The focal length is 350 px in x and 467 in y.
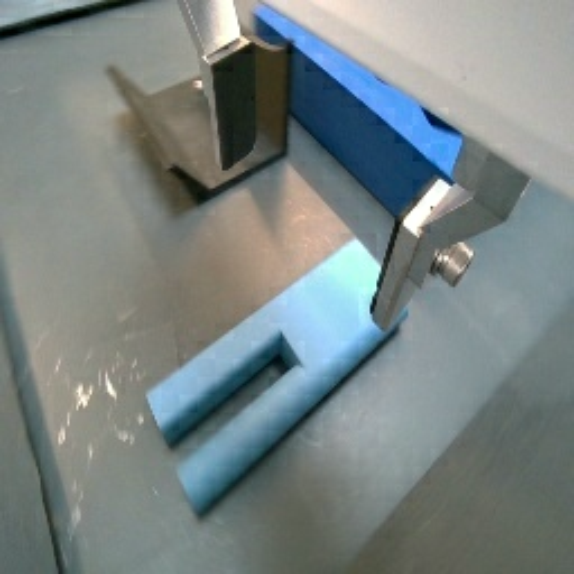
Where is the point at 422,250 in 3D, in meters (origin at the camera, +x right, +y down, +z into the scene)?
(0.043, -0.009, 0.107)

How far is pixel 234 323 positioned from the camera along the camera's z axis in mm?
225

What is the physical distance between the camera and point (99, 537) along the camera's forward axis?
166 millimetres

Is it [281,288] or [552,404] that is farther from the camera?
[281,288]

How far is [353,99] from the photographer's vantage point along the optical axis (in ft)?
0.874

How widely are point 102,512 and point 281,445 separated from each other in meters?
0.093

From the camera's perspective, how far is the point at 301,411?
0.187 m

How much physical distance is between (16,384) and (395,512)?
21.3 cm

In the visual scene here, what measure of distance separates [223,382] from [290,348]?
40 mm

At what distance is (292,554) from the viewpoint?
16.7 cm

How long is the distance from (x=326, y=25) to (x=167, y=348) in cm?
17.3

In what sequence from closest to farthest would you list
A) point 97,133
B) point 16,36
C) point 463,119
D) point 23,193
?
1. point 463,119
2. point 23,193
3. point 97,133
4. point 16,36

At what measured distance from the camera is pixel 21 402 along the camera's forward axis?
0.194m

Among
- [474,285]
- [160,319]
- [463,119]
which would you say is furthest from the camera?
[474,285]

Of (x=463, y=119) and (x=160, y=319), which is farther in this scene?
(x=160, y=319)

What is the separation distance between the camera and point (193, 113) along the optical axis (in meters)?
0.317

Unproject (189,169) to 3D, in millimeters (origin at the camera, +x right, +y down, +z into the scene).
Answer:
(-68, -68, 264)

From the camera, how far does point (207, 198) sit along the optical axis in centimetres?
27.7

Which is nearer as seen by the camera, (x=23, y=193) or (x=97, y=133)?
(x=23, y=193)

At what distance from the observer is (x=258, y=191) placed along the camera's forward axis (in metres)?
0.284

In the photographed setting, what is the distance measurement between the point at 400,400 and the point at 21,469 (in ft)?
0.650

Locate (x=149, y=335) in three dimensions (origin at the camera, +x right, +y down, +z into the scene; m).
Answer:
(-0.082, 0.021, 0.218)

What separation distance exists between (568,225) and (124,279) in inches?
13.58
